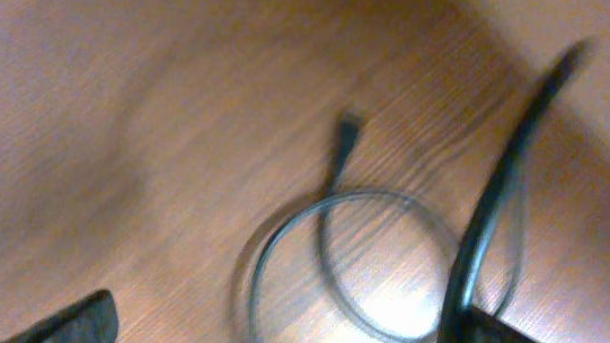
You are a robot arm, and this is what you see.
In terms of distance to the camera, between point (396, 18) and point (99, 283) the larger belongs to point (396, 18).
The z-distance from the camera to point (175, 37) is 26 cm.
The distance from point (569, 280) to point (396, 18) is 24 cm.
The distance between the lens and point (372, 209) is 26 cm.
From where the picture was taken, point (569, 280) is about 28 cm away.
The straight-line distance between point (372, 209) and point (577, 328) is 17 cm.
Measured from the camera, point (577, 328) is 27 cm away.
